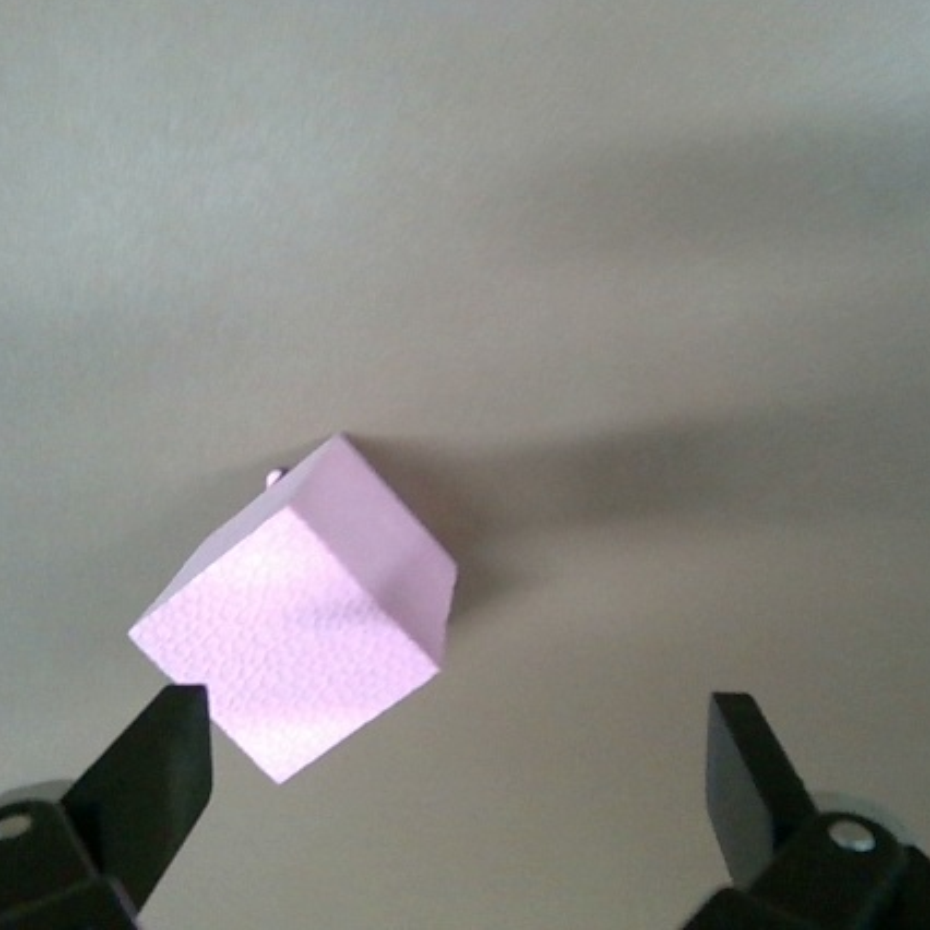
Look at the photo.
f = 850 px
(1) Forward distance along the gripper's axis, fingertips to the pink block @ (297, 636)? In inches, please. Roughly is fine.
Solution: 2 inches
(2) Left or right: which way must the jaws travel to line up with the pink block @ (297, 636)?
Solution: Left
